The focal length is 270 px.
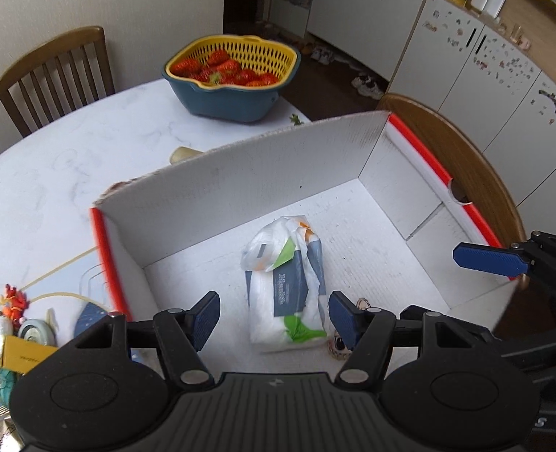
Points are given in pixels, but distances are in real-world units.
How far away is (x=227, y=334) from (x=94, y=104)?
444 millimetres

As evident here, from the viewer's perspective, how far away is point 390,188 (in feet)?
0.958

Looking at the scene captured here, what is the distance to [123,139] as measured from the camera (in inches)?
13.00

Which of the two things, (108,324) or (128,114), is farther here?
(128,114)

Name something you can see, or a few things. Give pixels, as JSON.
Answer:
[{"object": "yellow box", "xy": [27, 355]}]

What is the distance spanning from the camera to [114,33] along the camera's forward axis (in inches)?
27.97

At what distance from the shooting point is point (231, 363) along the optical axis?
0.213 m

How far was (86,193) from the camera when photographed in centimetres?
28.0

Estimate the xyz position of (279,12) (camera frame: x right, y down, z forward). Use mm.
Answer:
(18, -2204, 2172)

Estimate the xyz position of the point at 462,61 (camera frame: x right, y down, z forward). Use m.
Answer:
(1.113, -0.998, 1.134)

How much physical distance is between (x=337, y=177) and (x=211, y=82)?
7.92 inches

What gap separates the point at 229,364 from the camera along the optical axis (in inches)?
8.35

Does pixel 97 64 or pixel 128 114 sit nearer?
pixel 128 114

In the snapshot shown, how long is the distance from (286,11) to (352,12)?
0.863 meters

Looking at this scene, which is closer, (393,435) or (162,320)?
(393,435)

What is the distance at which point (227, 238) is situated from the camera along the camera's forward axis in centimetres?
27.4

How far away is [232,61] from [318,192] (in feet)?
0.815

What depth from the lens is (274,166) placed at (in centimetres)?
23.5
